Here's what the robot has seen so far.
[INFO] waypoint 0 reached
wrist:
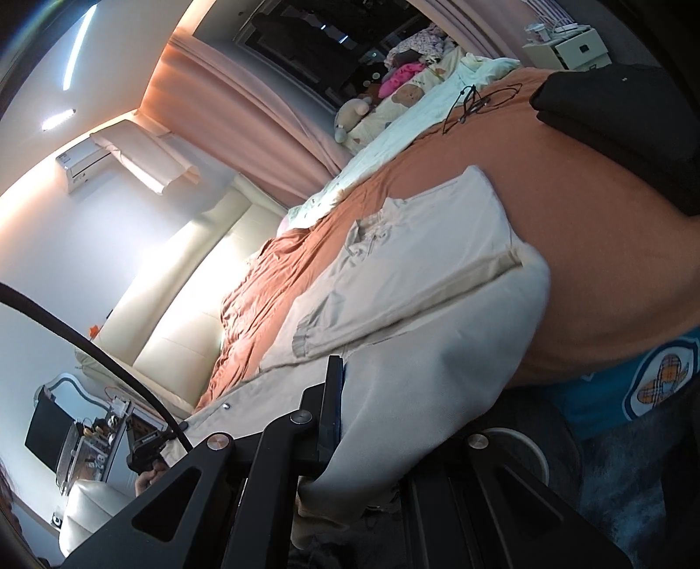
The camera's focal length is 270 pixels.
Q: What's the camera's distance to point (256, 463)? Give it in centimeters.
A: It's 6.1 cm away.
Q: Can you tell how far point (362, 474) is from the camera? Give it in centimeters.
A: I'd say 6.4 cm.
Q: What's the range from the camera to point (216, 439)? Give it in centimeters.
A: It's 7.1 cm away.
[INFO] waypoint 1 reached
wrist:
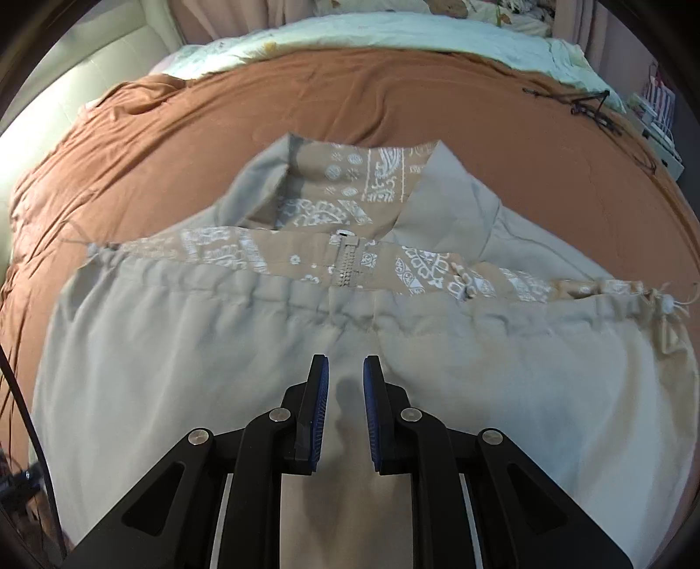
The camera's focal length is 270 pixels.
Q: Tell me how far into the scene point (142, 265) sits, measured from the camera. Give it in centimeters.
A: Close to 17.8 cm.
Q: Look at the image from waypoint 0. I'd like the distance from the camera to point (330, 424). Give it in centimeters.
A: Around 8.2 cm.
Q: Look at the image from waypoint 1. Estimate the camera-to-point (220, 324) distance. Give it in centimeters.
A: It's 14.6 cm away.
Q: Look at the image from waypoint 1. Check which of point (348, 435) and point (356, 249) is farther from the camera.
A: I'd go with point (356, 249).
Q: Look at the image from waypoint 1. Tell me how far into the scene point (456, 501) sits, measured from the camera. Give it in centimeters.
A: 4.6 cm.
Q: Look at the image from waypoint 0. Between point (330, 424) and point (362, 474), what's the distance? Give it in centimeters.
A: It comes to 2.1 cm.
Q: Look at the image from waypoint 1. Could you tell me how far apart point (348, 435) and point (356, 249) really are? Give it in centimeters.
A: Roughly 9.9 cm in a straight line.
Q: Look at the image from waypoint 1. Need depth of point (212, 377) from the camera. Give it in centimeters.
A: The depth is 13.6 cm.
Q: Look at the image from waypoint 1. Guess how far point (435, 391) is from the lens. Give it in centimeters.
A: Looks like 12.1 cm.
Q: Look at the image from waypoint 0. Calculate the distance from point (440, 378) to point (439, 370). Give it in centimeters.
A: They're about 0.3 cm apart.
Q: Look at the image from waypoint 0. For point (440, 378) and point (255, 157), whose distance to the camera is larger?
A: Point (255, 157), I'd say.
